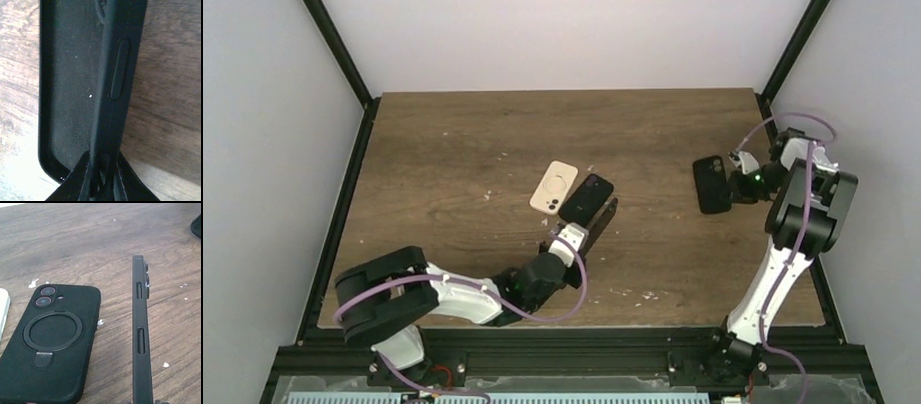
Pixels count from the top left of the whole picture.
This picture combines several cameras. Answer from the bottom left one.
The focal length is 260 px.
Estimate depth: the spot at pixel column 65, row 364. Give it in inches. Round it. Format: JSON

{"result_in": 9}

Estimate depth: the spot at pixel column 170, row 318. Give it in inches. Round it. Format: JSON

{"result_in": 11}

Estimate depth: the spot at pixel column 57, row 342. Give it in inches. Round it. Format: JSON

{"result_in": 10}

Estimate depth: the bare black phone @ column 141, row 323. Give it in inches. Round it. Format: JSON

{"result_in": 5}

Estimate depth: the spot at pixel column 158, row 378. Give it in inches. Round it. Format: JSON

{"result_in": 9}

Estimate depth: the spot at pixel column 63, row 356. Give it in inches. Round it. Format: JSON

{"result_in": 9}

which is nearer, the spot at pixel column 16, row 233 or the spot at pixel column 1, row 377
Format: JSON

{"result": "spot at pixel column 1, row 377"}

